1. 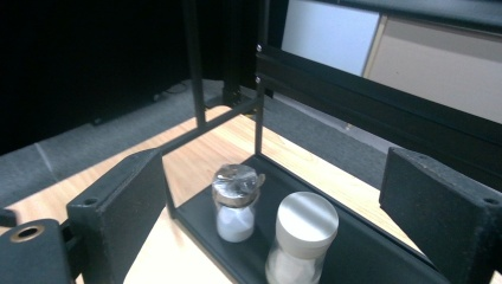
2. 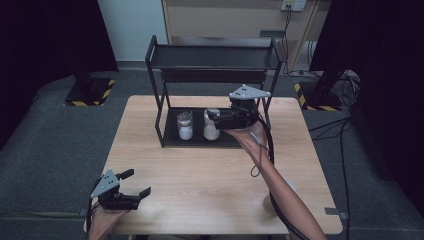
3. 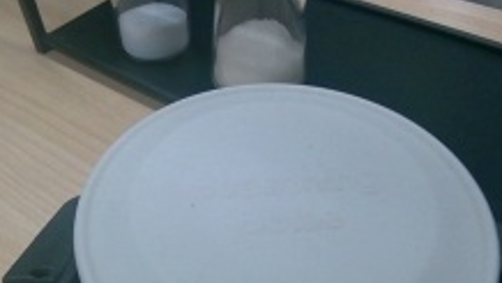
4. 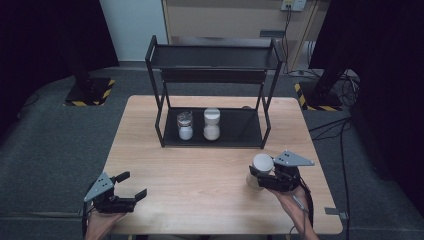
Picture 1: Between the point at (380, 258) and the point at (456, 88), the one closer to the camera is the point at (380, 258).
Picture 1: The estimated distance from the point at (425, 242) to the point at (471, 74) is 1393 mm.
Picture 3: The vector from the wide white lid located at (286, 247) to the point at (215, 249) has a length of 10 mm.
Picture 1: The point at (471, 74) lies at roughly 1097 mm from the camera.
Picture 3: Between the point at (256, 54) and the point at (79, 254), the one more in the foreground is the point at (79, 254).
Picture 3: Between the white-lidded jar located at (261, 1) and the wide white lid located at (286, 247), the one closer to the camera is the wide white lid.
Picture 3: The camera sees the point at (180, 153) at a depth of 87 mm.
